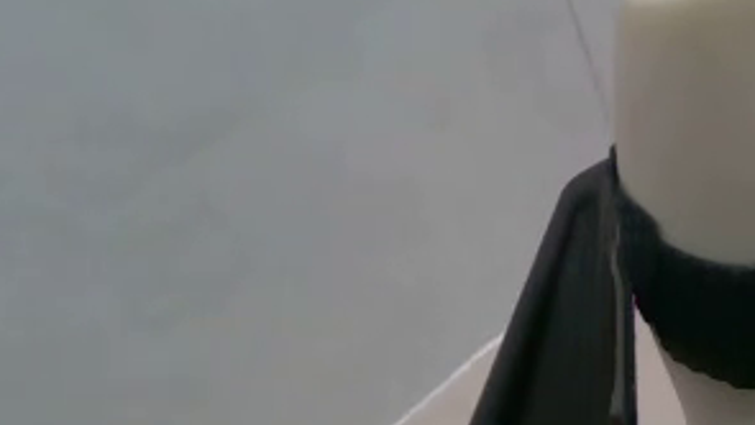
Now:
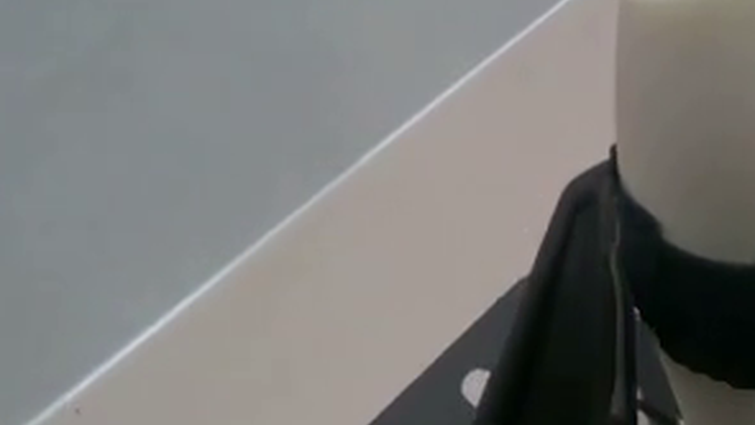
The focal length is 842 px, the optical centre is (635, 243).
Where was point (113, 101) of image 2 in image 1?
[256, 343]
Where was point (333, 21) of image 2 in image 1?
[429, 267]
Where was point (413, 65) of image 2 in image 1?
[491, 296]
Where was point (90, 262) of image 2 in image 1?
out of view
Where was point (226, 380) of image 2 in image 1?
out of view
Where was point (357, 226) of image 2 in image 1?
out of view
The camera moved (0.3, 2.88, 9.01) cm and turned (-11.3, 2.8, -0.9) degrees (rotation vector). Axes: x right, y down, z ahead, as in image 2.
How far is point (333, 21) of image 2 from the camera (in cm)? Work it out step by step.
Match in image 1: (429, 267)
Lens distortion: small
Corrected for the turn = (429, 267) rotated by (11.3, -2.8, 0.9) degrees = (382, 95)
Shift in y = 95 - 21 = 74 px
Pixels from centre = 95 - 243 = -148 px
Depth = (focal length * move down - pixels from centre * move ahead) / shift = (842 * 2.88 - (-148) * 9.01) / 74 = (2424.96 - (-1333.48)) / 74 = 3758.44 / 74 = 50.8 cm
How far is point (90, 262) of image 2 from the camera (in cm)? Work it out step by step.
Match in image 1: out of view, so can't triangulate
Depth: about 46.5 cm
